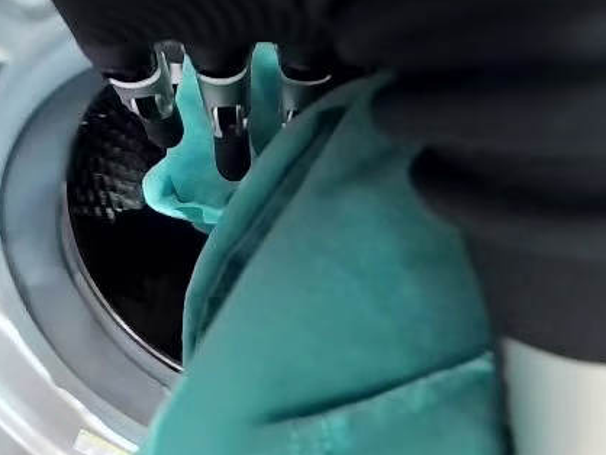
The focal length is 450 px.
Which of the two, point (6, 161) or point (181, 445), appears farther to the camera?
point (6, 161)

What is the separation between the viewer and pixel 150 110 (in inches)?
5.73

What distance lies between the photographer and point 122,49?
0.324 ft

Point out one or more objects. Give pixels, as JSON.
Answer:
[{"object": "dark perforated drum", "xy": [125, 232]}]

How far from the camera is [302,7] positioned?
71mm

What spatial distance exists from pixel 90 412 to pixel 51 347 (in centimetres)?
6.0

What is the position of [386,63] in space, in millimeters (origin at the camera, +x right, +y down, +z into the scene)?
(12, -23, 65)

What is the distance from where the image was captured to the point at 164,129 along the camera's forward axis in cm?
16.2

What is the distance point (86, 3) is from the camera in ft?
0.268

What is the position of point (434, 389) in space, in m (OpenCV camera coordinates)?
(0.028, 0.035, 0.100)

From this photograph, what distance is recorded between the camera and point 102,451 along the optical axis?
343mm

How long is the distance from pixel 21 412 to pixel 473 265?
0.381 m

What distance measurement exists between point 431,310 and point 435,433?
0.083ft

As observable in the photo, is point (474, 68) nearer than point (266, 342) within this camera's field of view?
Yes

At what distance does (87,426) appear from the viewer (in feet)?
1.108

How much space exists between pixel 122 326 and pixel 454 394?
0.285 metres

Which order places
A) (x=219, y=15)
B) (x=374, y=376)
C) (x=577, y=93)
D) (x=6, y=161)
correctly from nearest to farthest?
(x=577, y=93) < (x=219, y=15) < (x=374, y=376) < (x=6, y=161)

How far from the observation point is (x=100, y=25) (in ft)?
0.288
